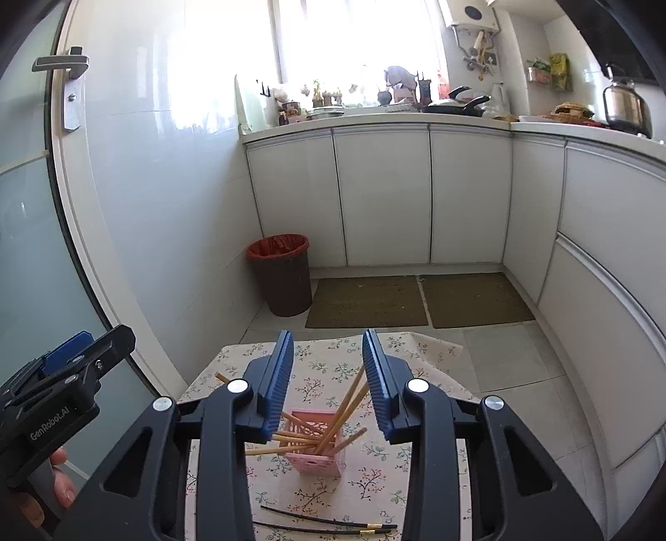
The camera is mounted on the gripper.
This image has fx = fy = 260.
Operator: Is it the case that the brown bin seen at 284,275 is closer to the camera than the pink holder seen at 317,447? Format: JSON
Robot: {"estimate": false}
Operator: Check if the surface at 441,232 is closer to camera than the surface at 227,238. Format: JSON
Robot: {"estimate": false}
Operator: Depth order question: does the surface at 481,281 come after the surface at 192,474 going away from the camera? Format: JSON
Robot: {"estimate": true}
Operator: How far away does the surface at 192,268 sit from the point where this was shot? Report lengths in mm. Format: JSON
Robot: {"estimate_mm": 727}
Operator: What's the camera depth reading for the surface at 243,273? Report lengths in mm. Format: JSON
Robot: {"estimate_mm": 1041}
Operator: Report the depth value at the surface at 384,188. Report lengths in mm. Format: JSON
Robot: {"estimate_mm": 1027}
